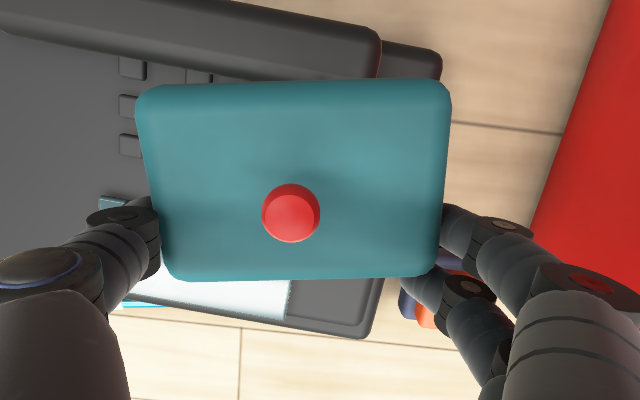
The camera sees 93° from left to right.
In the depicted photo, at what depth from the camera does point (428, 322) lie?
29.8 centimetres

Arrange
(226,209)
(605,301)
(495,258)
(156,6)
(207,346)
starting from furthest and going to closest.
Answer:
(207,346) > (156,6) > (226,209) > (495,258) > (605,301)

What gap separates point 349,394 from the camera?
0.418 metres

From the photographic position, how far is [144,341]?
395 mm

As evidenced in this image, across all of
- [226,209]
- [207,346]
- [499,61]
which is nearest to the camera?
[226,209]

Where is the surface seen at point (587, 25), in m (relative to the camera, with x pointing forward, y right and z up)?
(0.277, 0.244, 0.159)

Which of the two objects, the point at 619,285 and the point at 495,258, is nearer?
the point at 619,285

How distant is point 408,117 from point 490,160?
24.7 centimetres

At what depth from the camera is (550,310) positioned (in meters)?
0.071

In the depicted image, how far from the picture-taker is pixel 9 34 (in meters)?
0.225

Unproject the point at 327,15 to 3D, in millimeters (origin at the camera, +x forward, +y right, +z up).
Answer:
(277, 7, 169)

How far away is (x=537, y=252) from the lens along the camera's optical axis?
0.322ft

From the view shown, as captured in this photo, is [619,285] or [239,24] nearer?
[619,285]

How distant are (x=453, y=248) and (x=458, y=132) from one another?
0.213 metres

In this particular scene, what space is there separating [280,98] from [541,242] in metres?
0.324

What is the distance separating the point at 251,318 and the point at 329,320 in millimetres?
91

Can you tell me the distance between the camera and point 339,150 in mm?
119

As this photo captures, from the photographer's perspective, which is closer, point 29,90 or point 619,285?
point 619,285

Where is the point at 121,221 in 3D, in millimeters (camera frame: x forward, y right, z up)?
(116, -76, -8)

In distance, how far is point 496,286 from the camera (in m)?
0.103

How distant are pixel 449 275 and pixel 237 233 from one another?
0.321ft

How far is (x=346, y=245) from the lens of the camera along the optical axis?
0.431 feet

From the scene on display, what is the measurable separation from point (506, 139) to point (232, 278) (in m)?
0.303
